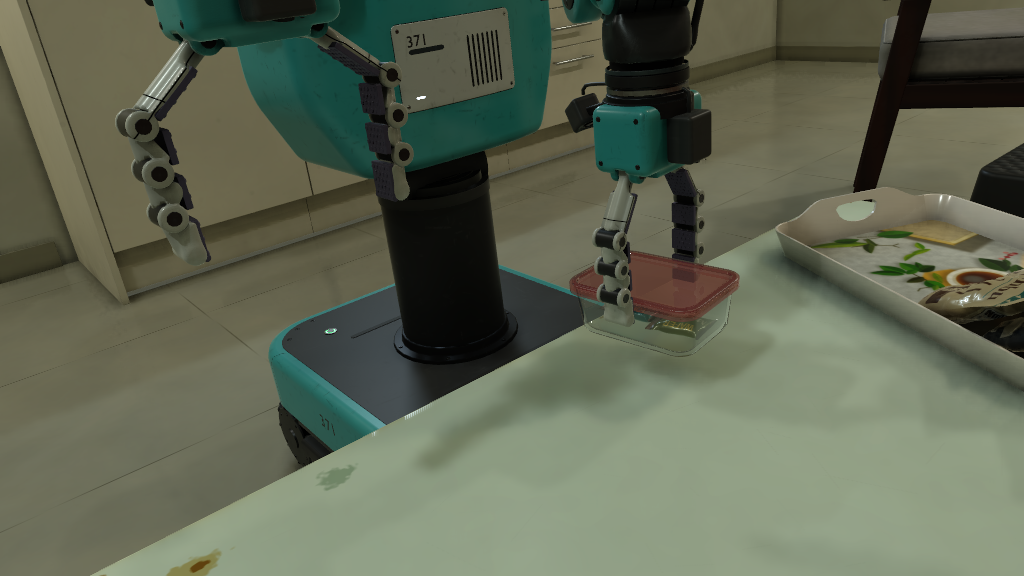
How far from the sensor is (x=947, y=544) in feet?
1.470

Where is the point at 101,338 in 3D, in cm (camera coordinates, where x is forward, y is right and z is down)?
(191.0, -105.0, 12.9)

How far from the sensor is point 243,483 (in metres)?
1.281

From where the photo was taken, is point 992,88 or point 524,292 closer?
point 524,292

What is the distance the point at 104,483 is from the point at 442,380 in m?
0.716

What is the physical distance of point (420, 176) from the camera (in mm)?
1016

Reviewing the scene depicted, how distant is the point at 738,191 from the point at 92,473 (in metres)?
1.966

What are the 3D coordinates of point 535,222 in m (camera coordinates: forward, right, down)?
(2.379, 0.075, -0.209)

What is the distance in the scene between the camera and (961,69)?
165.5cm

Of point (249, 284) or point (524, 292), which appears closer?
point (524, 292)

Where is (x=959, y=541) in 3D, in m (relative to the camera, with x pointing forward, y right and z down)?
(0.449, 0.269, 0.152)

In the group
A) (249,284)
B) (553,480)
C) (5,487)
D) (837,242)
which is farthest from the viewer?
(249,284)

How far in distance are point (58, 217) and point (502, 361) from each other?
2047 millimetres

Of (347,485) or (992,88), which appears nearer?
(347,485)

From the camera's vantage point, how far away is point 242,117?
2186 millimetres

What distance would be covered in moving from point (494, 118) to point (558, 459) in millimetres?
561

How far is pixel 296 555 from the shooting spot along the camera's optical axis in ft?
1.640

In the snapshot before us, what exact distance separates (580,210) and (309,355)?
1.429 metres

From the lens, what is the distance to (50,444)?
1.465 m

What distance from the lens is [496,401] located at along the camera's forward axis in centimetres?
64.8

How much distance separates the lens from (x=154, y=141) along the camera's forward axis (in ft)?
1.222

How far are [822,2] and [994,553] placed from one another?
15.466ft

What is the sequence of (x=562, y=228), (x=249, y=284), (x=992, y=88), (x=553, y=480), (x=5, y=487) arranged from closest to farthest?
(x=553, y=480) < (x=5, y=487) < (x=992, y=88) < (x=249, y=284) < (x=562, y=228)
